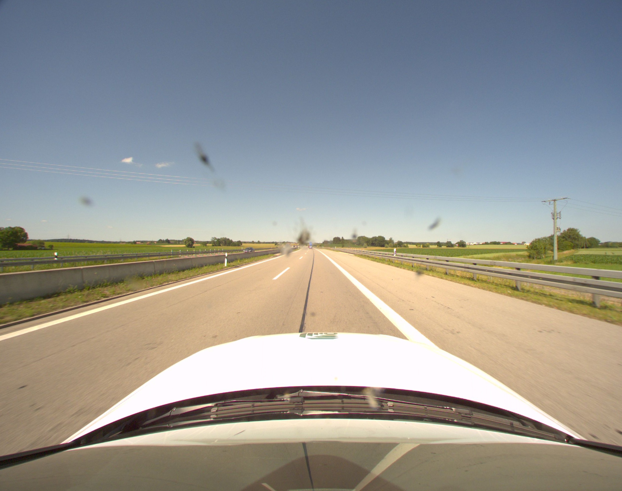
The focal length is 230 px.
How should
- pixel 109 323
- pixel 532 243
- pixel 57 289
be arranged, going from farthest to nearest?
1. pixel 532 243
2. pixel 57 289
3. pixel 109 323

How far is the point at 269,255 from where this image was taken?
116 ft

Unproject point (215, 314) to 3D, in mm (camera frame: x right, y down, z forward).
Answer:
(-2299, 1603, 5333)

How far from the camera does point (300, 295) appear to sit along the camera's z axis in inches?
287

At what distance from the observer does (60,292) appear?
23.3 ft

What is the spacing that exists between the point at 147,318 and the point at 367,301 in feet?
17.1

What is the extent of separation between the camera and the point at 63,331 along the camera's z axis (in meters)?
4.38

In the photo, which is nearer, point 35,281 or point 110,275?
point 35,281

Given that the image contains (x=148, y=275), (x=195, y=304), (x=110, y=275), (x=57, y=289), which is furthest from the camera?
(x=148, y=275)

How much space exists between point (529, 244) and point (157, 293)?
85875 mm

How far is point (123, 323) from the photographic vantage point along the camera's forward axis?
16.0 ft

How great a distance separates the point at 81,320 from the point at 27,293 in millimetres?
3053

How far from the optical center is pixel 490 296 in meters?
6.57

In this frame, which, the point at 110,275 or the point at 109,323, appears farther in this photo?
the point at 110,275

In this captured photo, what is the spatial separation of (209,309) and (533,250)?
7927cm

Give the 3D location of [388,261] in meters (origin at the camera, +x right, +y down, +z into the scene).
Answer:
(6.74, 1.55, 21.43)

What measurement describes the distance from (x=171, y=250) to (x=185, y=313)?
36.1m

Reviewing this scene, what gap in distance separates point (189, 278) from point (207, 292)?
4774 millimetres

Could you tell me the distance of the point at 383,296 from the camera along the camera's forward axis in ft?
22.7

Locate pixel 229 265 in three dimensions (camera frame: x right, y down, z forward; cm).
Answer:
(-672, 168, 1815)

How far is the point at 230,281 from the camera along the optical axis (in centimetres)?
1062

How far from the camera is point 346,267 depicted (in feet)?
53.4

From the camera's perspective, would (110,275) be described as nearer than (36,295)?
No
